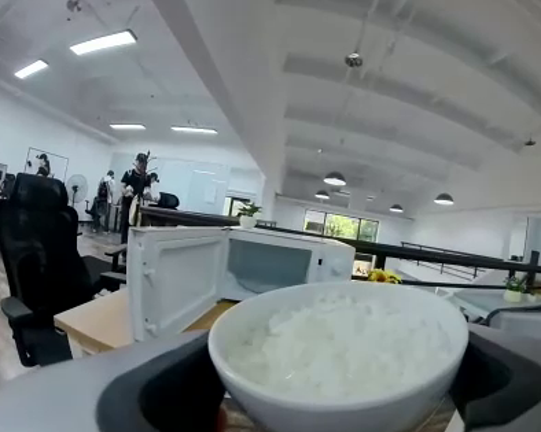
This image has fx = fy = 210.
**Would the spot at 328,325 be farther from the viewpoint than the spot at 518,202? Reply YES or NO.**
NO

**Which of these is closer to the viewer: the bowl located at 338,360 or the microwave located at 238,268?**
The bowl

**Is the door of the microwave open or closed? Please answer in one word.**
Open

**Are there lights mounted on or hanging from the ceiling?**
Yes, several lights are visible overhead.

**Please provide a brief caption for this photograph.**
Bowl of white rice before a microwave

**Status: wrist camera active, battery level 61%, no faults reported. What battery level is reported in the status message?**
61%

